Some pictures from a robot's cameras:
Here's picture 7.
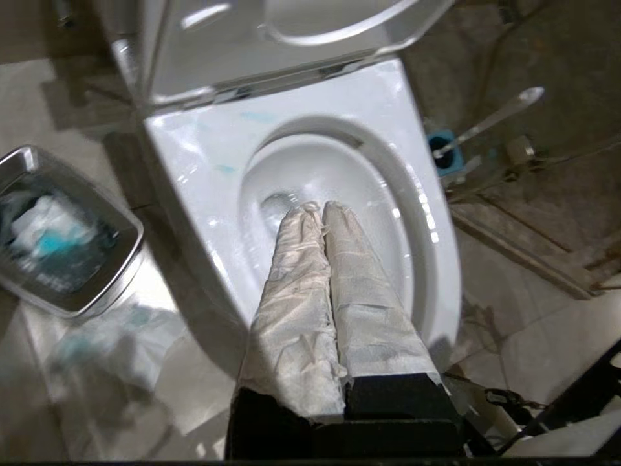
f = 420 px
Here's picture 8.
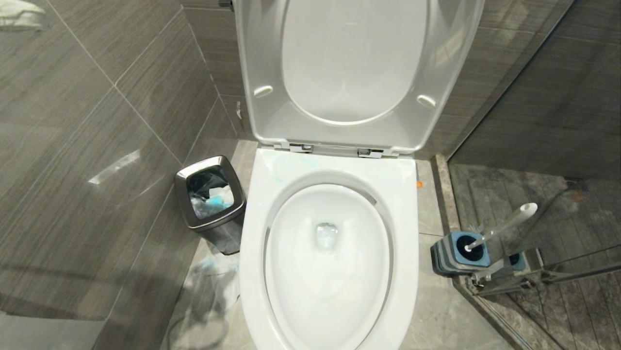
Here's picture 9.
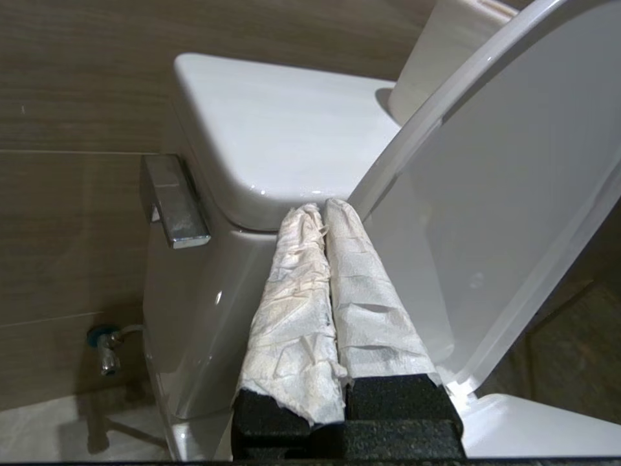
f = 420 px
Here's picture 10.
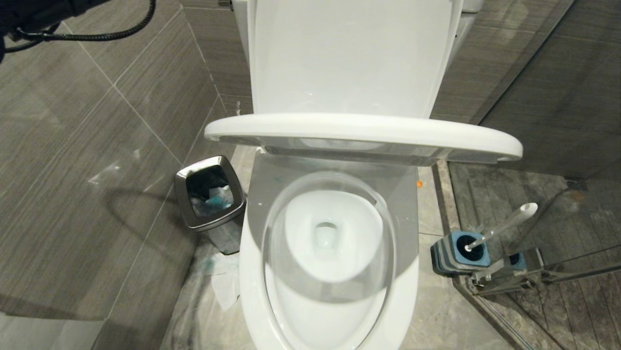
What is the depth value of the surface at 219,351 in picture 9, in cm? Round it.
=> about 34 cm
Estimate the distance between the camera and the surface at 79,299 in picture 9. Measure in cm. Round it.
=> about 61 cm
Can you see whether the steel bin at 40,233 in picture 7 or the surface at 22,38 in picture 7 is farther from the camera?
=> the surface at 22,38 in picture 7
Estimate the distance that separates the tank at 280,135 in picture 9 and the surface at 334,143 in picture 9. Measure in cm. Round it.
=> about 4 cm
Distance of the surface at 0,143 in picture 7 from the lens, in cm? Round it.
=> about 79 cm
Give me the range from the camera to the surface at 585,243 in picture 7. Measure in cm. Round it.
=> about 116 cm
